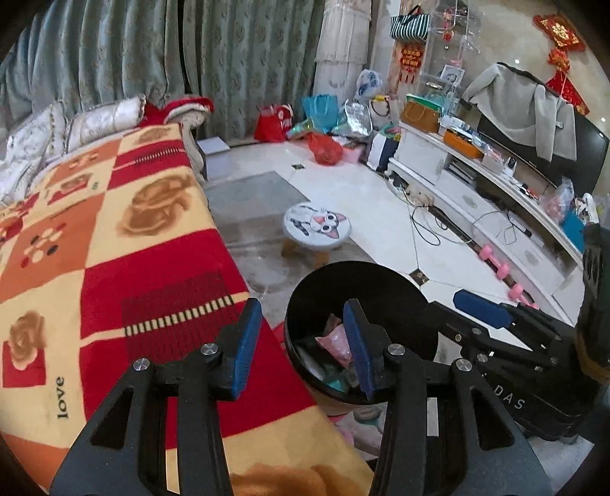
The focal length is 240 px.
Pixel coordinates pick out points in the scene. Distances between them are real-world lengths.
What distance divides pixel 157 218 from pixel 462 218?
156.0 cm

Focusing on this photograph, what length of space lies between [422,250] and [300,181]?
85.9cm

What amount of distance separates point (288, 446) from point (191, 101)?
145.9 centimetres

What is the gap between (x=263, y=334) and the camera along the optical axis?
23.1cm

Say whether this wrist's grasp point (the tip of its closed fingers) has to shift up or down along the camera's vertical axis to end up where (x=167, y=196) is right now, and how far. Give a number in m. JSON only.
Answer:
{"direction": "up", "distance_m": 0.135}

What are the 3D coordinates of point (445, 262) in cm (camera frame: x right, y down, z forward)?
(75.6, 7.0, 107.4)

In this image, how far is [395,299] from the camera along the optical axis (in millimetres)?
339

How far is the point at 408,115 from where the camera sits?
4.194 ft

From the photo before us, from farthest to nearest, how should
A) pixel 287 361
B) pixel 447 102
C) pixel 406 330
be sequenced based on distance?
pixel 447 102, pixel 406 330, pixel 287 361

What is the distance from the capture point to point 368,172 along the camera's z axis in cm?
173.2

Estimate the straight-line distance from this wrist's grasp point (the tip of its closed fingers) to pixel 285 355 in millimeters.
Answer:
130

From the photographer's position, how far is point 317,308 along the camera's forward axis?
36.4 centimetres

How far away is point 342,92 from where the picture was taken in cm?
181.7

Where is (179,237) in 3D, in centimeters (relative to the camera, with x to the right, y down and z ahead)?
(-18.3, -1.8, 31.7)

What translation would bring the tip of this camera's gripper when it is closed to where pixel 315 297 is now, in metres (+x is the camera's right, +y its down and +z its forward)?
(0.021, 0.037, 0.214)

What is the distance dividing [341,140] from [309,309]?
175.8 centimetres

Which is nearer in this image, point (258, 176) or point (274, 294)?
point (274, 294)

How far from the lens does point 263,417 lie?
0.552ft

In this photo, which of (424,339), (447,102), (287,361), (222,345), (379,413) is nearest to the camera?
(222,345)

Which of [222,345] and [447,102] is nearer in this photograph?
[222,345]

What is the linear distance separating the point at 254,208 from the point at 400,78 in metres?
1.715

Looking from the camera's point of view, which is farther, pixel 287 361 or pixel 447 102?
pixel 447 102

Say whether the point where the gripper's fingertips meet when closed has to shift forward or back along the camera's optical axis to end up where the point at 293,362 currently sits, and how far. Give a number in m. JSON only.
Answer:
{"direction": "forward", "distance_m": 0.102}

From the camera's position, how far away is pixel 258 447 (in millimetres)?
146

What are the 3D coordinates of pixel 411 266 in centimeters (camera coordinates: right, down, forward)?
(52.3, 8.1, 103.2)

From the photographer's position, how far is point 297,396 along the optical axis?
0.612ft

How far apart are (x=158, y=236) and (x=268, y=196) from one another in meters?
1.036
